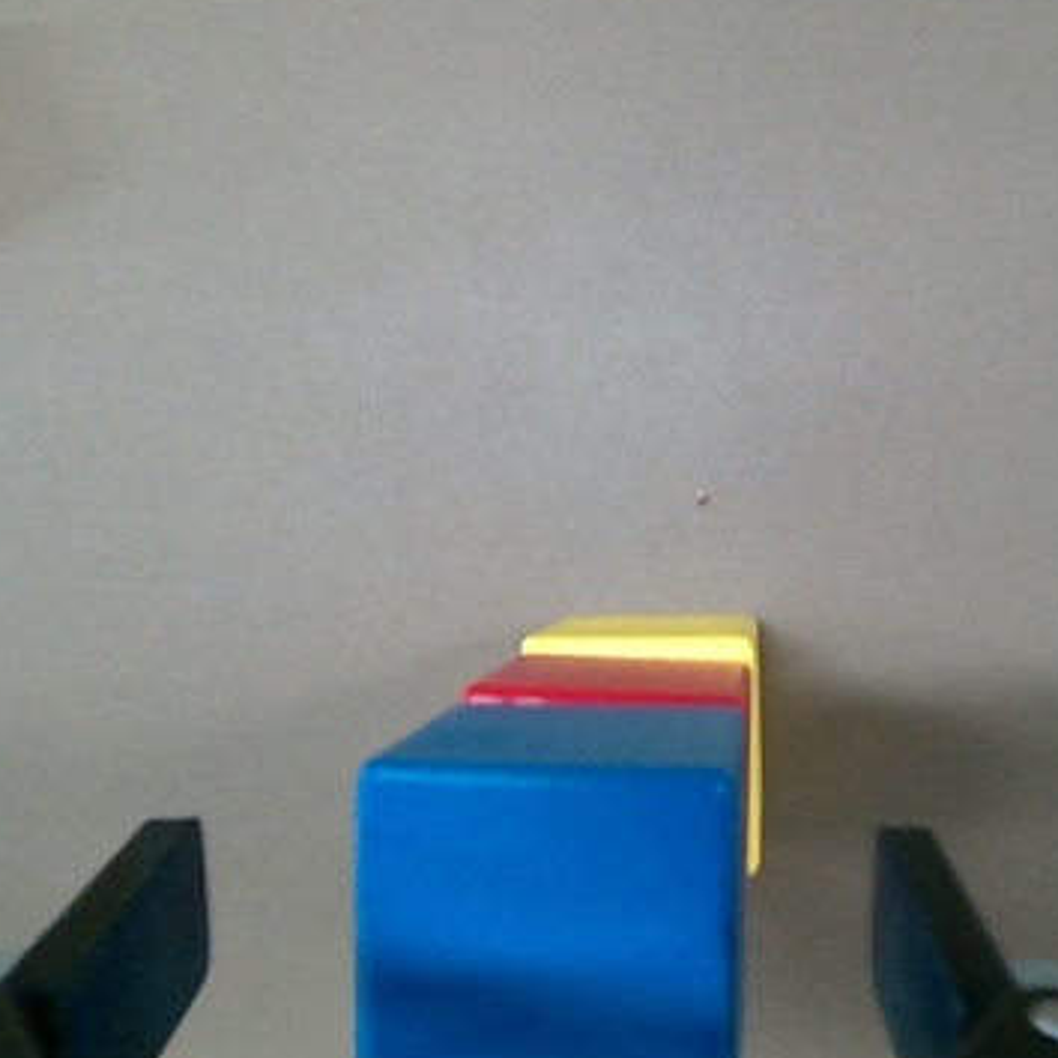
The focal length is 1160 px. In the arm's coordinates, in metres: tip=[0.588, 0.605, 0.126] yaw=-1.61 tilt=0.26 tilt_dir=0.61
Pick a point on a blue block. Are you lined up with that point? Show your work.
Blue block: pixel (551, 853)
Going straight down, the gripper lands at: (553, 858)
Error right in the image ≈ 0.007 m
Error up in the image ≈ 0.009 m
Image right, in the arm's axes = (cos(yaw), sin(yaw)) = (cos(-1.61), sin(-1.61)) = (-0.039, -0.999)
Image up, in the arm's axes = (-sin(yaw), cos(yaw)) = (0.999, -0.039)
Move = error right * image right + error up * image up = 0.007 * (-0.039, -0.999) + 0.009 * (0.999, -0.039) = (0.009, -0.007) m
Target = tip + move = (0.588, 0.605) + (0.009, -0.007) = (0.597, 0.598) m
Length of the move = sqrt(0.009^2 + (-0.007)^2) = 0.011 m
Lined up (within 0.02 m)? 0.011 < 0.02, so yes
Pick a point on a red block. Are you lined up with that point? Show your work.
Red block: pixel (533, 679)
Going straight down, the gripper lands at: (553, 858)
Error right in the image ≈ -0.011 m
Error up in the image ≈ 0.022 m
Image right, in the arm's axes = (cos(yaw), sin(yaw)) = (cos(-1.61), sin(-1.61)) = (-0.039, -0.999)
Image up, in the arm's axes = (-sin(yaw), cos(yaw)) = (0.999, -0.039)
Move = error right * image right + error up * image up = -0.011 * (-0.039, -0.999) + 0.022 * (0.999, -0.039) = (0.022, 0.010) m
Target = tip + move = (0.588, 0.605) + (0.022, 0.010) = (0.610, 0.615) m
Length of the move = sqrt(0.022^2 + 0.010^2) = 0.024 m
Lined up (within 0.02 m)? 0.024 >= 0.02, so no
